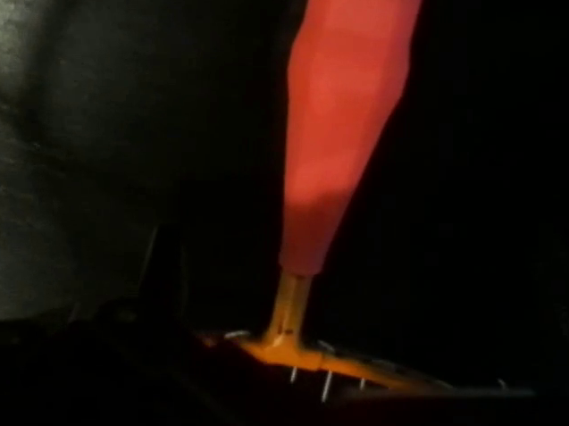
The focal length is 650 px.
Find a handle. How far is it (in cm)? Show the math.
Location: (347, 69)
Opposite edges: (295, 36), (409, 63)
Span in pixels = √((409 − 295)² + (63 − 36)²) = 117 px
Real span ≈ 2.7 cm
Distance = focal length × real span ÷ span in pixels = 650 × 2.7 ÷ 117 = 15.0 cm
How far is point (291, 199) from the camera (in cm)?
16.4
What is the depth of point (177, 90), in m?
0.17
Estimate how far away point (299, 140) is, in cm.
15.7
